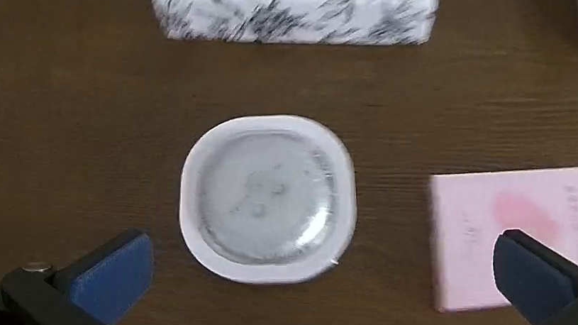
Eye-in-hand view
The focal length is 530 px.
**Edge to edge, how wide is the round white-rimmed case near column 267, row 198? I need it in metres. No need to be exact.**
0.08 m

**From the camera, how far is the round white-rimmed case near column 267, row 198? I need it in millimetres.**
231 mm

